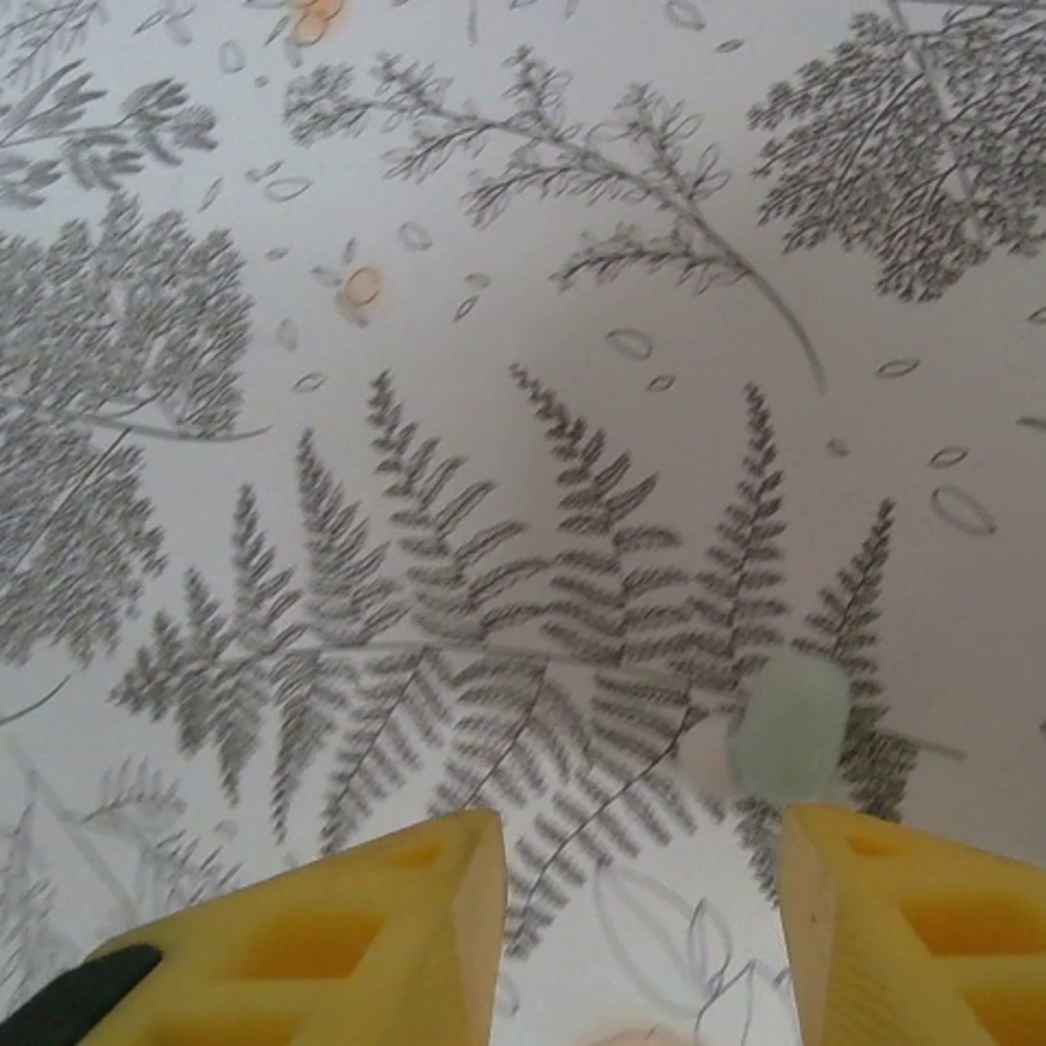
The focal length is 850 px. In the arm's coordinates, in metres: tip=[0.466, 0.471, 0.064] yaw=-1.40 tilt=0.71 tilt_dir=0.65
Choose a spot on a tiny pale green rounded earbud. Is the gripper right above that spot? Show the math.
Tiny pale green rounded earbud: pixel (796, 731)
Where the gripper would land: (735, 798)
Offset right in the image ≈ 0.011 m
Offset up in the image ≈ 0.010 m
Image right, in the arm's axes = (cos(yaw), sin(yaw)) = (cos(-1.40), sin(-1.40)) = (0.170, -0.985)
Image up, in the arm's axes = (-sin(yaw), cos(yaw)) = (0.985, 0.170)
Move = offset right × image right + offset up × image up = 0.011 × (0.170, -0.985) + 0.010 × (0.985, 0.170) = (0.012, -0.009) m
Target = tip + move = (0.466, 0.471) + (0.012, -0.009) = (0.478, 0.462) m
Length of the move = √(0.012² + (-0.009)²) = 0.015 m
Lined up (within 0.02 m)? 0.015 < 0.02, so yes
